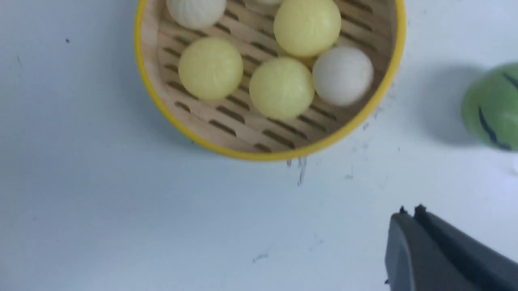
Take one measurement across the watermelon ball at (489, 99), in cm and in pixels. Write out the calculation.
Real size ≈ 5.6 cm
Edge pixels: (489, 71), (489, 144)
Size in the image = 144 - 71 = 73 px
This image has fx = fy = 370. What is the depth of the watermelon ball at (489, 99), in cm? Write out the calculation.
Distance from the camera = focal length · real size / size in the image = 370 · 5.6 / 73 = 28.4 cm
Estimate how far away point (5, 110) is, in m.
0.414
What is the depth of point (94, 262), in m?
0.404
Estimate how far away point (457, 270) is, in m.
0.084
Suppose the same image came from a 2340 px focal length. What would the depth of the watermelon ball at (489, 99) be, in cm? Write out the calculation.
Distance from the camera = focal length · real size / size in the image = 2340 · 5.6 / 73 = 179.5 cm
